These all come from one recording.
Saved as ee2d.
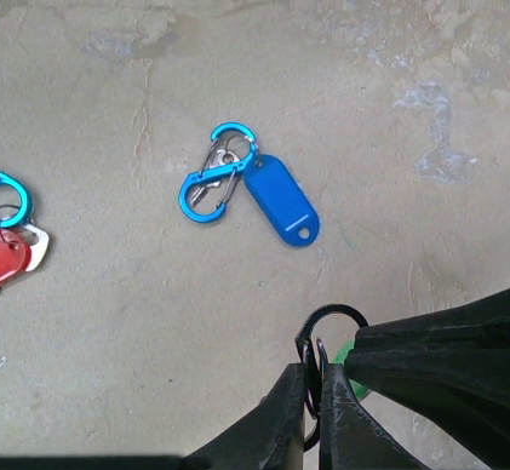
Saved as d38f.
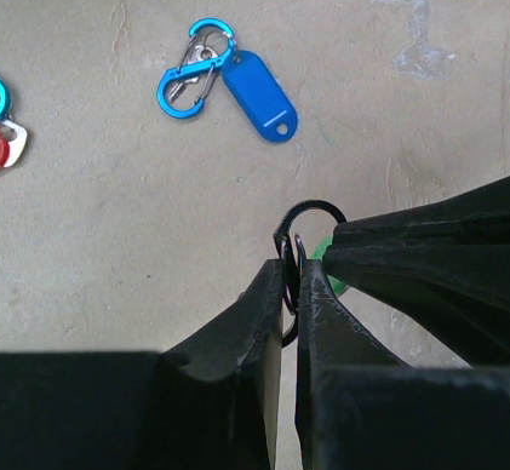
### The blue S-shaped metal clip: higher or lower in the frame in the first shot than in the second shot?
Lower.

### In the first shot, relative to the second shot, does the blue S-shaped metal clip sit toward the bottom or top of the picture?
Bottom.

